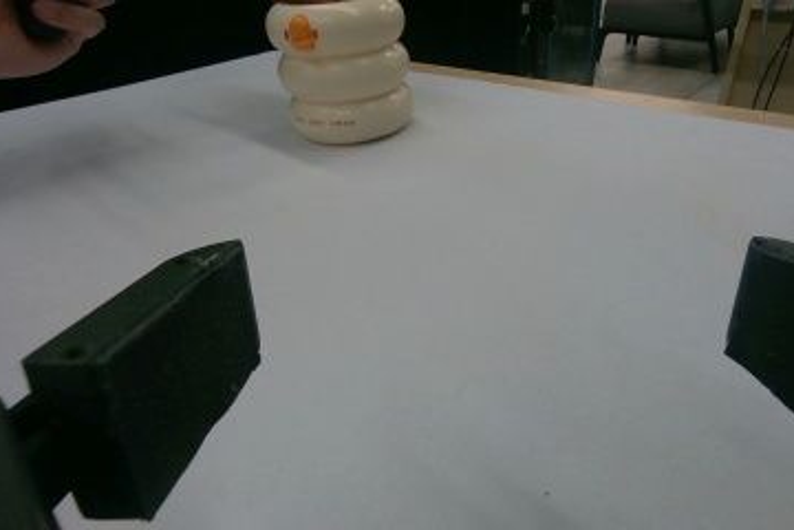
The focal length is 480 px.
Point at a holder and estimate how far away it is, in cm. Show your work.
Location: (342, 76)
Opposite edges: (279, 75), (409, 66)
Size in the image = sqrt((409 - 279)^2 + (75 - 66)^2) = 130 px
Physical size ≈ 9.8 cm
Distance = focal length * physical size / size in the image = 480 * 9.8 / 130 = 36.2 cm
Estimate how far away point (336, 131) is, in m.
0.37
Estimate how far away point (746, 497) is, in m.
0.14
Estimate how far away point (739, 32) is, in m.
1.31
